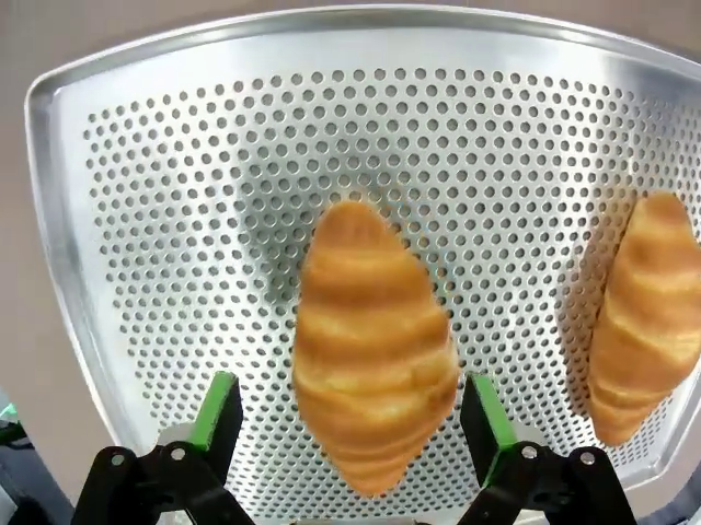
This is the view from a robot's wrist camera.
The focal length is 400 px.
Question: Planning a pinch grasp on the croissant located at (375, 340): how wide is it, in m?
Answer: About 0.063 meters across.

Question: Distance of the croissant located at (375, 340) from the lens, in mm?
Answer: 136 millimeters.

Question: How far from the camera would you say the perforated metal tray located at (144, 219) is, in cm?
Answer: 16.0 centimeters, roughly.

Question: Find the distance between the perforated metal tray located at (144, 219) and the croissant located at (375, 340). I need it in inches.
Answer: Just about 4.5 inches.

